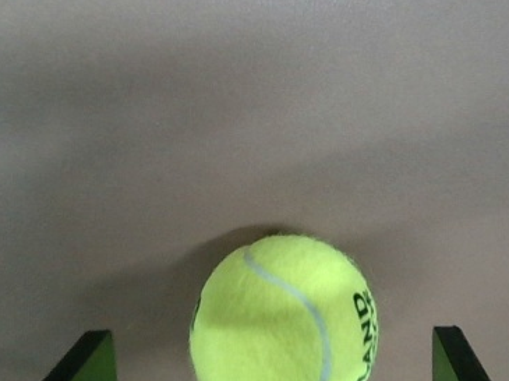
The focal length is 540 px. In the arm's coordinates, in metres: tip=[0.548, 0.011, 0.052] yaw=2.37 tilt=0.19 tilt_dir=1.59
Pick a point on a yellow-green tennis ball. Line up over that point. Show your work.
Yellow-green tennis ball: at (283, 335)
Where the gripper would land: (274, 337)
Offset right in the image ≈ 0.003 m
Offset up in the image ≈ 0.000 m
Image right, in the arm's axes = (cos(yaw), sin(yaw)) = (cos(2.37), sin(2.37)) = (-0.717, 0.697)
Image up, in the arm's axes = (-sin(yaw), cos(yaw)) = (-0.697, -0.717)
Move = offset right × image right + offset up × image up = 0.003 × (-0.717, 0.697) + 0.000 × (-0.697, -0.717) = (-0.002, 0.002) m
New position = tip + move = (0.548, 0.011) + (-0.002, 0.002) = (0.546, 0.013) m
Length of the move = √((-0.002)² + 0.002²) = 0.003 m
Lined up to begin with (within 0.02 m)? 0.003 < 0.02, so yes
